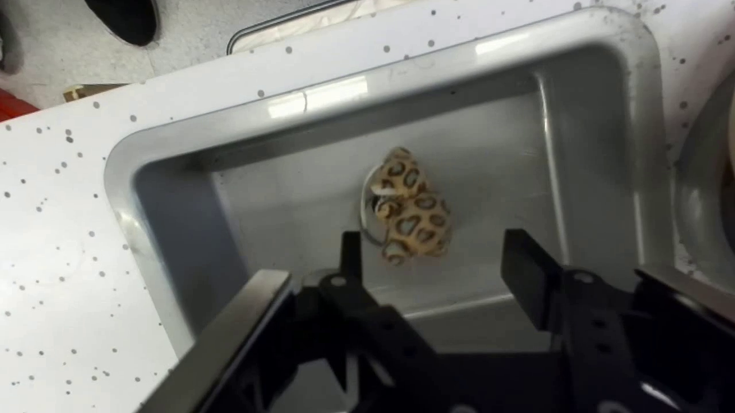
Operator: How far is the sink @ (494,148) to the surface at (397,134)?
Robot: About 6 cm.
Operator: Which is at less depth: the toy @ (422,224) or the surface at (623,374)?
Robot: The surface at (623,374).
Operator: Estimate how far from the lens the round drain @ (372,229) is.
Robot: About 28 cm.
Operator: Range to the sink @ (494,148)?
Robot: About 25 cm.
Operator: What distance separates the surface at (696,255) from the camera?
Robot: About 19 cm.
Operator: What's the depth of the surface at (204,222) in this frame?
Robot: About 25 cm.
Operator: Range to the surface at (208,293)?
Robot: About 25 cm.
